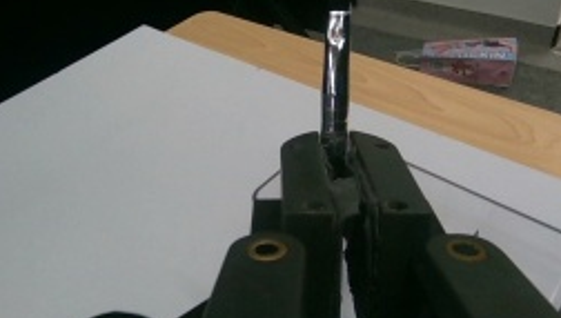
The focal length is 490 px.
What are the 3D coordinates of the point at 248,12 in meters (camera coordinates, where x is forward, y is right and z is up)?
(1.525, -0.101, 0.465)

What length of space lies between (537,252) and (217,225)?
0.696 ft

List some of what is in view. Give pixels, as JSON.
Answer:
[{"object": "thin makeup brush", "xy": [332, 63]}]

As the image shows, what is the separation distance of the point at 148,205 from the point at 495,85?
1.335 m

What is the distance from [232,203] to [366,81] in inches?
8.24

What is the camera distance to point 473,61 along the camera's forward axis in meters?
1.423

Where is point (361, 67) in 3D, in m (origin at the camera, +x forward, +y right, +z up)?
(0.506, 0.086, 0.096)

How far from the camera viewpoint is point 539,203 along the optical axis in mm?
323

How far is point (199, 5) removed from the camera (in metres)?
1.372

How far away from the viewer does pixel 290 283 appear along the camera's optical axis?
0.213 ft

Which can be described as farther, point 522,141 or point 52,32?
point 52,32

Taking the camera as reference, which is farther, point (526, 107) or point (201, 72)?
point (201, 72)

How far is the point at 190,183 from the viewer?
0.381m

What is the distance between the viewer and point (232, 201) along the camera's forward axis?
0.361 meters

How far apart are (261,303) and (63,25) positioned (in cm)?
118.2

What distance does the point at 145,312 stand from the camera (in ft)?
0.989

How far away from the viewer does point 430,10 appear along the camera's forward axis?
5.734 feet

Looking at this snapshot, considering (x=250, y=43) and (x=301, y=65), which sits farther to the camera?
(x=250, y=43)
